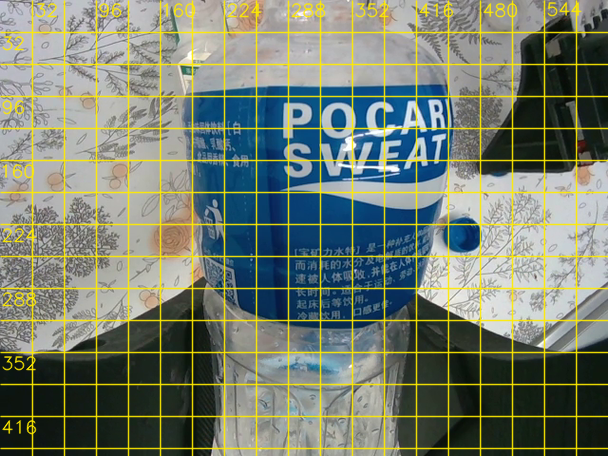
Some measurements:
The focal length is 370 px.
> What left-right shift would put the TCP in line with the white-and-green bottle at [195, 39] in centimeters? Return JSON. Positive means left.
{"left_cm": 8.1}
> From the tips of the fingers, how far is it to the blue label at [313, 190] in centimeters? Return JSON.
{"estimate_cm": 8.7}
